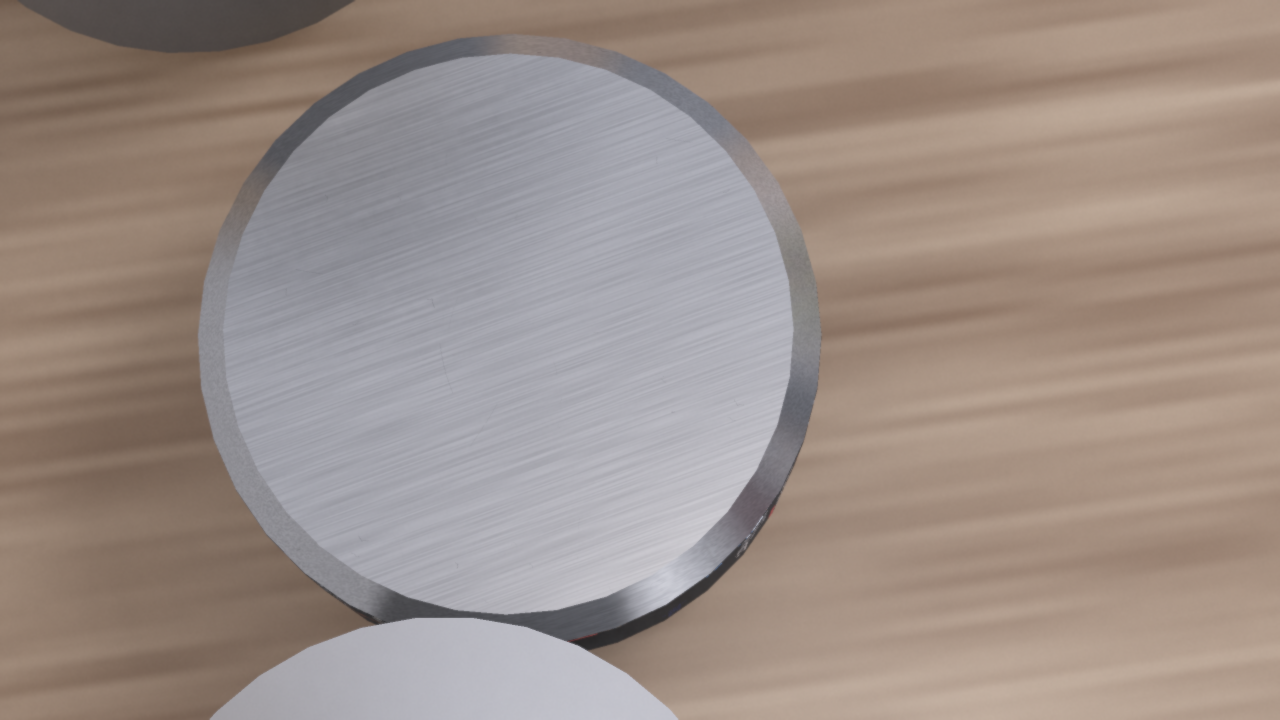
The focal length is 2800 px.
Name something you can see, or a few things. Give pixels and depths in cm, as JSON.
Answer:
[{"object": "can", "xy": [511, 340], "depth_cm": 37.7}]

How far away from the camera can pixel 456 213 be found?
0.380 metres

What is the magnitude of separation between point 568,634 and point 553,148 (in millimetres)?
66

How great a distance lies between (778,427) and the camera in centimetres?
37.5

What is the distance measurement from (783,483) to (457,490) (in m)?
0.044

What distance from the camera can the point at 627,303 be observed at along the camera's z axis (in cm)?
37.8

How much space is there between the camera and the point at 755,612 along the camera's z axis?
40.6 centimetres

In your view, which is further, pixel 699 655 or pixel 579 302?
pixel 699 655

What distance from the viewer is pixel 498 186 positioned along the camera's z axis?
381 millimetres

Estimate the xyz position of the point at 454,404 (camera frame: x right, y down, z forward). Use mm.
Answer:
(-25, 6, 376)

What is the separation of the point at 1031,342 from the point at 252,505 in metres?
0.118

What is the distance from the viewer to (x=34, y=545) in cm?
40.8

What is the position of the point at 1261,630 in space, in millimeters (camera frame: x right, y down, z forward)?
(90, 39, 405)

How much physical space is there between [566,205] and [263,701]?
107mm

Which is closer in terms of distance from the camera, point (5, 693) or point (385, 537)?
point (385, 537)

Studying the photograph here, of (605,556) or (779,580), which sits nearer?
(605,556)

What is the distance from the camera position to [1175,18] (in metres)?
0.421

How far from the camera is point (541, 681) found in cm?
29.3
